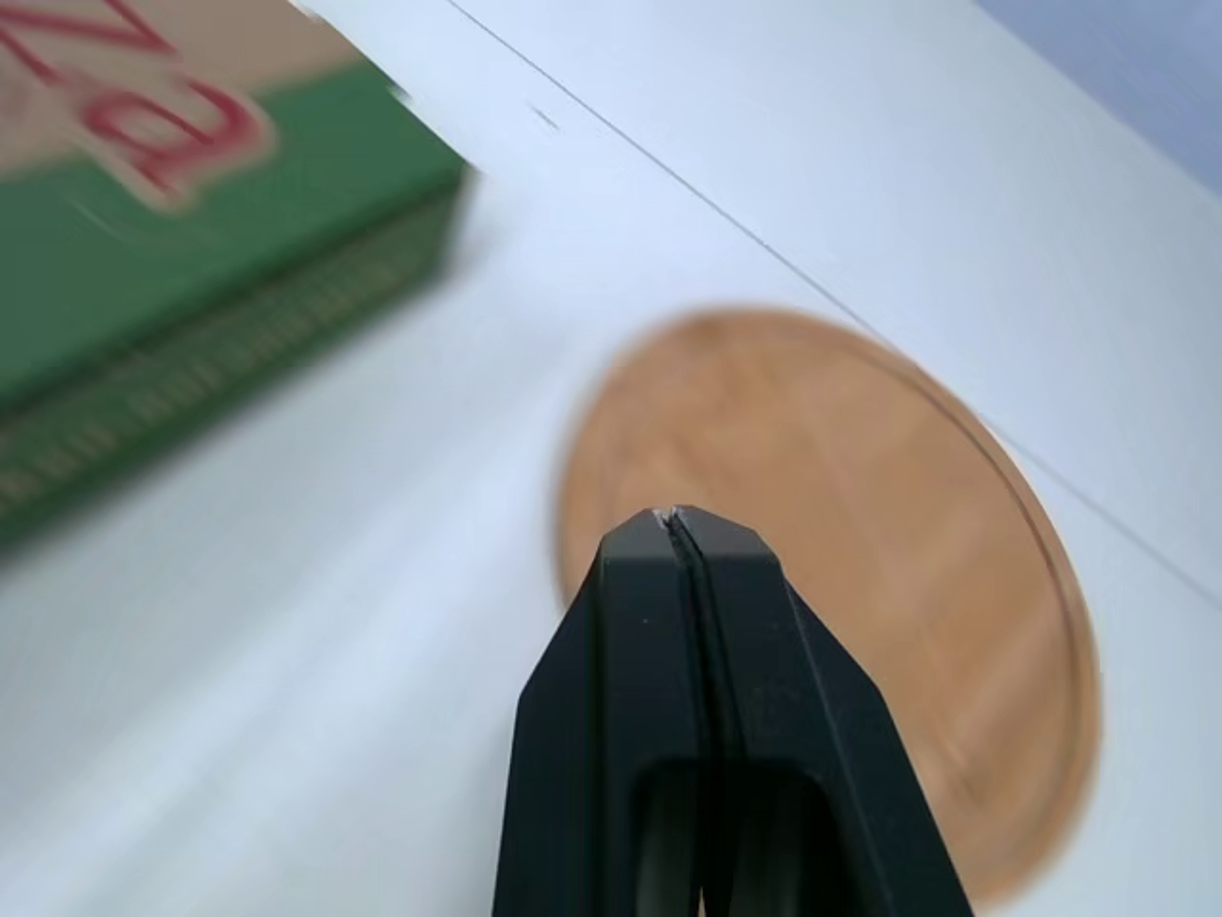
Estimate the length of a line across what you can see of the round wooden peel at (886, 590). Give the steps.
Real span ≈ 18.9 cm
Edge pixels: (606, 382), (1096, 746)
Apparent span = √((1096 − 606)² + (746 − 382)²) = 610 px
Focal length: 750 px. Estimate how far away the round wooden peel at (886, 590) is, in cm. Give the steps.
Depth = focal length × real span / apparent span = 750 × 18.9 / 610 = 23.2 cm
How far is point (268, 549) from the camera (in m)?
0.19
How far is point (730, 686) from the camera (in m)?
0.06
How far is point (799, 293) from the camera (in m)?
0.28
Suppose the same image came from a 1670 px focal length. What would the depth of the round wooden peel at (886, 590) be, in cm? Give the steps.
Depth = focal length × real span / apparent span = 1670 × 18.9 / 610 = 51.7 cm
